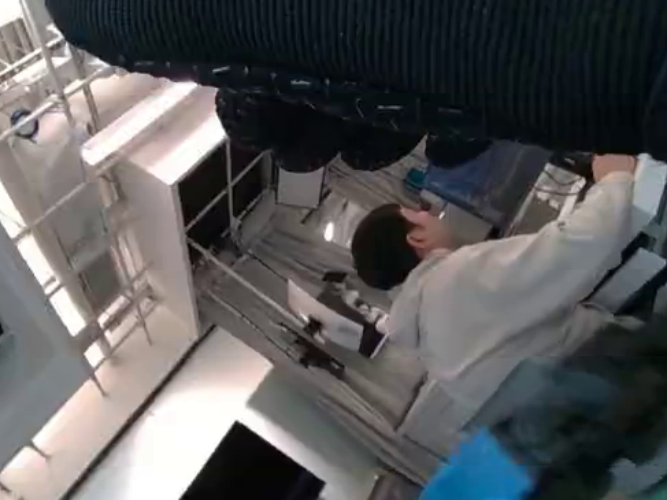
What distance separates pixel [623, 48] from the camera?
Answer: approx. 6.0 cm
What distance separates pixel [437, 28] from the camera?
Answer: approx. 6.7 cm
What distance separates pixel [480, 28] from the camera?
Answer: approx. 6.5 cm
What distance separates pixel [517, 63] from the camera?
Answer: approx. 6.5 cm
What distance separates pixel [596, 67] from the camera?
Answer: approx. 6.2 cm
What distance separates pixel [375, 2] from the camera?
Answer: approx. 6.8 cm
